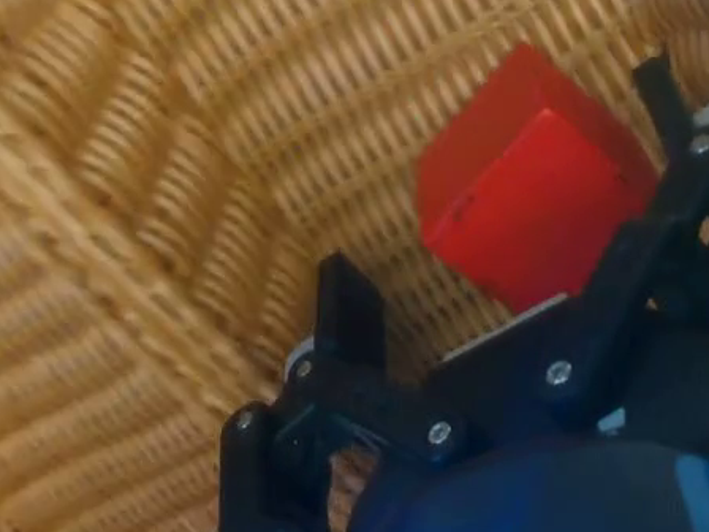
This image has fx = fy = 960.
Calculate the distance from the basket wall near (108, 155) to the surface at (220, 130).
4.5 cm
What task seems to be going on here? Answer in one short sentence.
A black gripper seems to be picking up or placing a red block in a woven basket.
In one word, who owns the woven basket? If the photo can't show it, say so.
Unknown
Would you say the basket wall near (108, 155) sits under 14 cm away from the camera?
No
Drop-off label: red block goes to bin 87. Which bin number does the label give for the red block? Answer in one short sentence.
The label says the red block goes to bin 87.
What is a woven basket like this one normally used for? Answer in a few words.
Storing or carrying things
